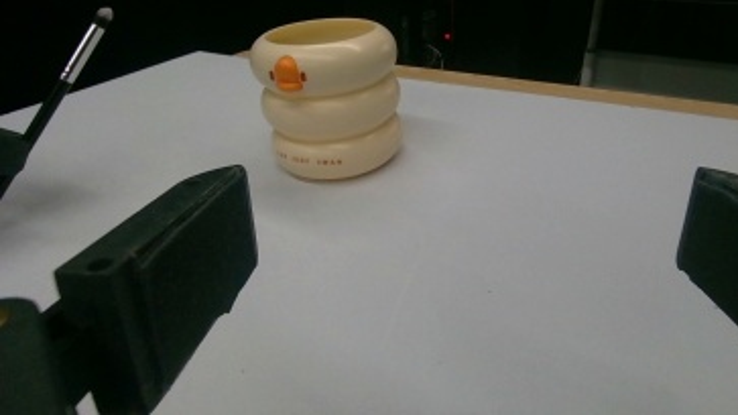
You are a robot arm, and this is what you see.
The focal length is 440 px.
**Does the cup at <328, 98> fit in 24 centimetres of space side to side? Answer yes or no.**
yes

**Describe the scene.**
A cream container with an orange beak and small eyes stands on a white tabletop. A thin brush with a dark tip and a silver band is at the left, and the dark jaws of a gripper are open in the foreground. The background is mostly dark.

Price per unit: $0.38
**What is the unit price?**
$0.38

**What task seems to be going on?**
Handling a makeup brush, perhaps near a holder

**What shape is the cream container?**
Round, like three stacked rings

